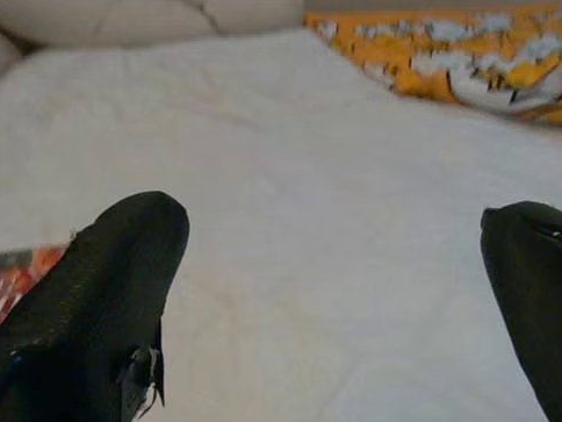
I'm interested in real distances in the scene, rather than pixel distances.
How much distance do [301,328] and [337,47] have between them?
0.830 meters

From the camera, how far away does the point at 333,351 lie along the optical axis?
14.20 inches

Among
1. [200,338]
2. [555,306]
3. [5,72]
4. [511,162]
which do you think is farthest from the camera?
[5,72]

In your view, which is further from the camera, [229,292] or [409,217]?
[409,217]

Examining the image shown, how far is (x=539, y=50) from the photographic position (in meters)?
0.959

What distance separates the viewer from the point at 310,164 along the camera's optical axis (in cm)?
60.8

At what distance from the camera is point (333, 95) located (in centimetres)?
81.6

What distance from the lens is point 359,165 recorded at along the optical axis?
0.599 meters

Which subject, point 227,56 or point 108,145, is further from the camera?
point 227,56

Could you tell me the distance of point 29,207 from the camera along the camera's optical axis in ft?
1.778

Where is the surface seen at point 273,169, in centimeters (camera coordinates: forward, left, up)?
(60.2, 0.9, 5.3)

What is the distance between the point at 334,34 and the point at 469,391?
95.7cm

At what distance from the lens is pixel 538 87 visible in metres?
0.664

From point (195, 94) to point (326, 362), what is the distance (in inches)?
24.20

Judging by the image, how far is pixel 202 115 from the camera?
761mm

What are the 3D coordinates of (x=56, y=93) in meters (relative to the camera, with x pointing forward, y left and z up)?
(0.881, 0.415, 0.217)

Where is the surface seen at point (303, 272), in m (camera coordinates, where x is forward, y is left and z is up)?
(0.433, -0.021, -0.056)

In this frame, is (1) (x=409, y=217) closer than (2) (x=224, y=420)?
No

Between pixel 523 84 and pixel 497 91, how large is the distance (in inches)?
1.48

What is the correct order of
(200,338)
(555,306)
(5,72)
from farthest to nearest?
(5,72) → (200,338) → (555,306)

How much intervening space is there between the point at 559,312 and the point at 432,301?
1.116ft

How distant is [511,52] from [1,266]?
0.963 metres

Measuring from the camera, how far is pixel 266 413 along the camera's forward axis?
0.323 meters
